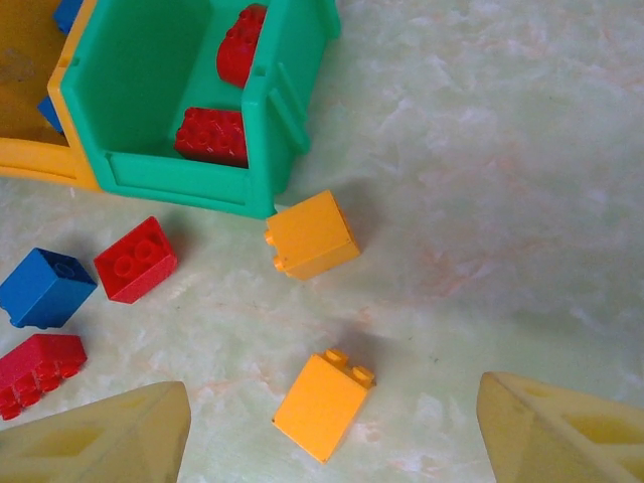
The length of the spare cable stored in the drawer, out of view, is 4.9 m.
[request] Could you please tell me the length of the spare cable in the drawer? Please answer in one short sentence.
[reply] The spare cable is 4.9 m long.
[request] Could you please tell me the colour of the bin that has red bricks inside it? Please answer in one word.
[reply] Green
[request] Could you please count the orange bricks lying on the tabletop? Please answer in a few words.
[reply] Two orange bricks
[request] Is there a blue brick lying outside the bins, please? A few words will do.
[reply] Yes, there is.
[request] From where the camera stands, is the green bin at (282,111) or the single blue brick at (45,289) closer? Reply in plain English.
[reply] Between the single blue brick at (45,289) and the green bin at (282,111), the nearer to the camera turns out to be the green bin.
